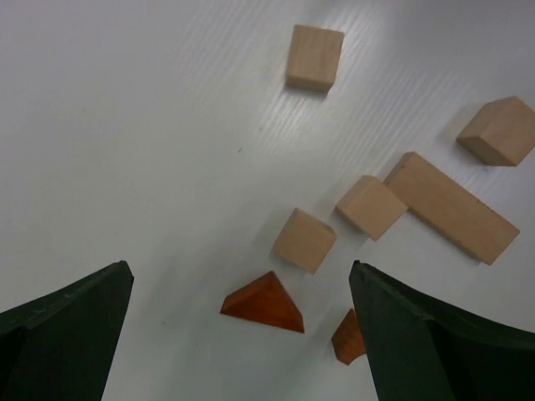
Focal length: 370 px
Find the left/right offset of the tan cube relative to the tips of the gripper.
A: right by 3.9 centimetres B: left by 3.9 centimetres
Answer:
A
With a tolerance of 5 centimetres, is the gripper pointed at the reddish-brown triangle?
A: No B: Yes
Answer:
A
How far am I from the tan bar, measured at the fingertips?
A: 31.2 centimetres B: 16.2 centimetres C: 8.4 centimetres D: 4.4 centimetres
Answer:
B
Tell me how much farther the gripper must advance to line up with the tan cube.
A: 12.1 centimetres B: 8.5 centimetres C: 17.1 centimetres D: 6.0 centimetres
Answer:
D
